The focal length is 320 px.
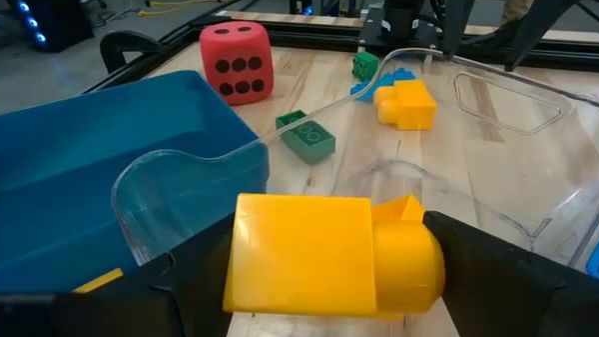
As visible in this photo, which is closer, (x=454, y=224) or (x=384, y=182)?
(x=454, y=224)

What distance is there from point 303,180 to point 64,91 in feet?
9.148

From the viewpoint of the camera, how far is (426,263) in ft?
0.271

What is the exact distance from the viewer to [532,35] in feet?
0.503

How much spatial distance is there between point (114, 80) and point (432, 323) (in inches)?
18.65

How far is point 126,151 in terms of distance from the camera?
13.80 inches

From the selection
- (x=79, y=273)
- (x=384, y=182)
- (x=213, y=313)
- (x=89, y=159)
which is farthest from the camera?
(x=89, y=159)

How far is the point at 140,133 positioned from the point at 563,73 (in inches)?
22.52

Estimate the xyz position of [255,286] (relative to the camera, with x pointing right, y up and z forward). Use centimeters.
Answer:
(-1.1, -2.8, 7.8)

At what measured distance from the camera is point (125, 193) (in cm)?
15.0

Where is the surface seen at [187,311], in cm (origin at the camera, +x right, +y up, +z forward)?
(-2.2, -2.8, 6.4)

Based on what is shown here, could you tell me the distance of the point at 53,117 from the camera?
30.3cm

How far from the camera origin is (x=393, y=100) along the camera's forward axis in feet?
1.167

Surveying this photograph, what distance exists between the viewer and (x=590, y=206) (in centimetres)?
26.6

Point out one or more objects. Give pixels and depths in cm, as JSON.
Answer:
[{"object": "glossy yellow plastic brick", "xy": [332, 257], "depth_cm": 8.0}]

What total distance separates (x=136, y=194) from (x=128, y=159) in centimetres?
20.7

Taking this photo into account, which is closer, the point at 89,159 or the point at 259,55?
the point at 89,159

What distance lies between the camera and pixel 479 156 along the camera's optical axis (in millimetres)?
321
